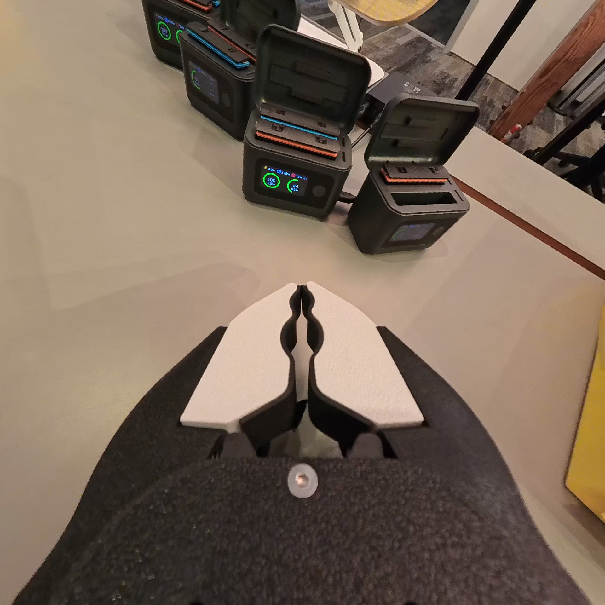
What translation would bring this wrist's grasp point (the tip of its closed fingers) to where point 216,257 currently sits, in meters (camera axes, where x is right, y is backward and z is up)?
(-0.060, -0.034, 0.023)

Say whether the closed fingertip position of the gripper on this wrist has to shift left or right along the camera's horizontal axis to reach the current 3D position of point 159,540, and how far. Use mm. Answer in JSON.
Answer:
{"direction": "left", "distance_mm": 24}

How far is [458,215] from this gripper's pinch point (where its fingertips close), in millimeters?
136

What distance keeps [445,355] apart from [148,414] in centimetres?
18.8

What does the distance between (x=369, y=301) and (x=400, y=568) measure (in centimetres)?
16.2

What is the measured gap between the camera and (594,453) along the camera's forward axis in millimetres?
160

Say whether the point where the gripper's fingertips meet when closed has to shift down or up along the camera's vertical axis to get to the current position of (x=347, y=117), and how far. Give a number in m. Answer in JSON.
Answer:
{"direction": "up", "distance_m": 0.133}

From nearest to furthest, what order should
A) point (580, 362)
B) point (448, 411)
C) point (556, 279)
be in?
point (448, 411)
point (580, 362)
point (556, 279)

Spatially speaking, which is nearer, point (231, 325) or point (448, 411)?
point (448, 411)

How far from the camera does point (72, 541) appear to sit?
0.148 ft

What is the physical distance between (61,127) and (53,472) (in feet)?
0.785

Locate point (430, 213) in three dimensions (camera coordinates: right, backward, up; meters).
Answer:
(0.089, -0.176, 0.062)

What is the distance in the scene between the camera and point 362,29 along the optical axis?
2.398 metres

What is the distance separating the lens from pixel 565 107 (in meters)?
2.757

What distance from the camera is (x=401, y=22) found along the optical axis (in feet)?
0.701

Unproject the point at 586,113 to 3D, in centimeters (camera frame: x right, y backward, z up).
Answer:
(133.1, -119.0, 88.5)

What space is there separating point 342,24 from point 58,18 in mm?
293

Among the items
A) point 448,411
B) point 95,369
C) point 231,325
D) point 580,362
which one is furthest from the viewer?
point 580,362

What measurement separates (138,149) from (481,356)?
1.033ft

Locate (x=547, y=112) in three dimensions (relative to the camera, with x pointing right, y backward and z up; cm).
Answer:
(255.9, -264.8, 198.7)

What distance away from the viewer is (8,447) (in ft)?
0.364

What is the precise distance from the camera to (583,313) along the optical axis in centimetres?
24.3

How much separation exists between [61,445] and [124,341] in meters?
0.051

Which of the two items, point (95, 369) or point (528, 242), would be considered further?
point (528, 242)

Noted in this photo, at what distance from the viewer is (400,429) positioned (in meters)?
0.063

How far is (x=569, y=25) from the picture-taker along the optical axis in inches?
88.50

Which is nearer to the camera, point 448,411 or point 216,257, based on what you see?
point 448,411
